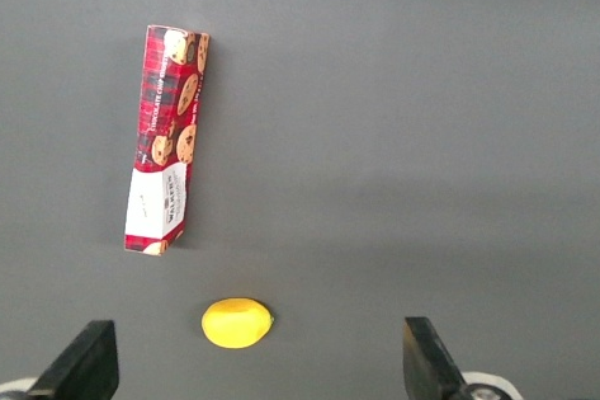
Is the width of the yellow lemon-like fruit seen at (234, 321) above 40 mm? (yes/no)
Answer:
yes
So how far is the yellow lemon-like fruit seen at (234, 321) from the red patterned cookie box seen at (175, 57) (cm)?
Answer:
30.6 cm
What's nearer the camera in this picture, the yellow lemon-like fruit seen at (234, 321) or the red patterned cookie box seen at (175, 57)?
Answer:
the red patterned cookie box
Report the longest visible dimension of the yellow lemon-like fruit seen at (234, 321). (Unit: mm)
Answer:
81 mm
